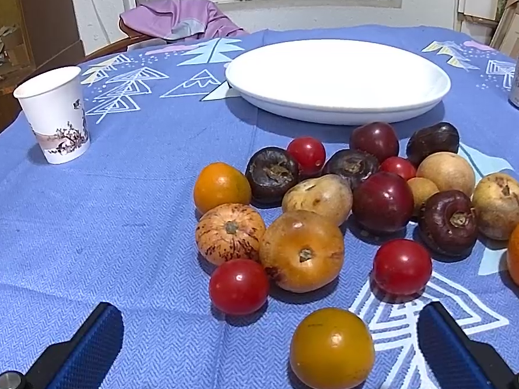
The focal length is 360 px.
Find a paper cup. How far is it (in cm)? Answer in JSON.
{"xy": [52, 97], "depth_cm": 27.7}
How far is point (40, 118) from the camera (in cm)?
28.4
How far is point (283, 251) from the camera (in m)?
0.18
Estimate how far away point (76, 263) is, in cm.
21.6
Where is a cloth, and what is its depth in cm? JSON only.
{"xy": [169, 18], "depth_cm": 105.9}
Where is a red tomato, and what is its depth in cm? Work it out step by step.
Location: (240, 281)
Opposite edges: (209, 287), (268, 287)
Size in the image = 268 - 209 = 59 px
Physical size ≈ 2.9 cm
Depth = focal length · physical size / size in the image = 360 · 2.9 / 59 = 17.7 cm
